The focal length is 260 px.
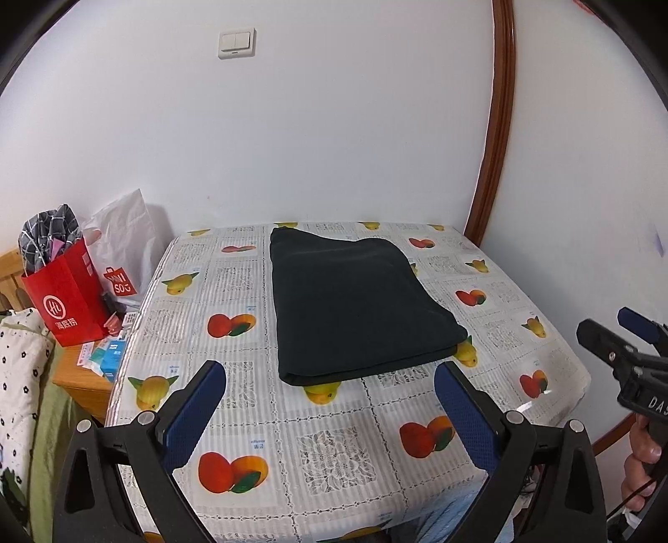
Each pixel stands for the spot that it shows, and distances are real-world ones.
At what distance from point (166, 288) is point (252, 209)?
32.7cm

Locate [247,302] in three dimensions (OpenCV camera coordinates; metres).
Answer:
(-0.150, 0.022, 0.443)

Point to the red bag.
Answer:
(67, 301)

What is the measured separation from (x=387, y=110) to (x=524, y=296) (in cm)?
60.8

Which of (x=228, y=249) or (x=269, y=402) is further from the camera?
(x=228, y=249)

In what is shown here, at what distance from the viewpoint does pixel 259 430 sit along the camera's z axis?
266 millimetres

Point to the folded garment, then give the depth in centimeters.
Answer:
(355, 305), 37.2 centimeters

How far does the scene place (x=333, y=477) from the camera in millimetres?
229

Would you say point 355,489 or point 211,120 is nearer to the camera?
point 355,489

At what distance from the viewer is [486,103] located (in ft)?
1.829

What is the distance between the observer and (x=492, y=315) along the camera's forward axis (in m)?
0.461

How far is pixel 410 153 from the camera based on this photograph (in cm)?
64.8

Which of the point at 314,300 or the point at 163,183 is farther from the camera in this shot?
the point at 163,183

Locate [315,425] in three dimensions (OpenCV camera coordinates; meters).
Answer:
(-0.019, 0.164, 0.280)

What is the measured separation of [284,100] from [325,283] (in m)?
0.475

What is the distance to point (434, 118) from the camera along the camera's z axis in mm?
585

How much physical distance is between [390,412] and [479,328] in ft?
0.853

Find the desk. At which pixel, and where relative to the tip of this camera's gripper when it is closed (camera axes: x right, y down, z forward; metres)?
[334,451], offset (0.004, 0.152, 0.124)

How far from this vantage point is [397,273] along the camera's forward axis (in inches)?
16.97

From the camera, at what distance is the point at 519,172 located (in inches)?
23.08
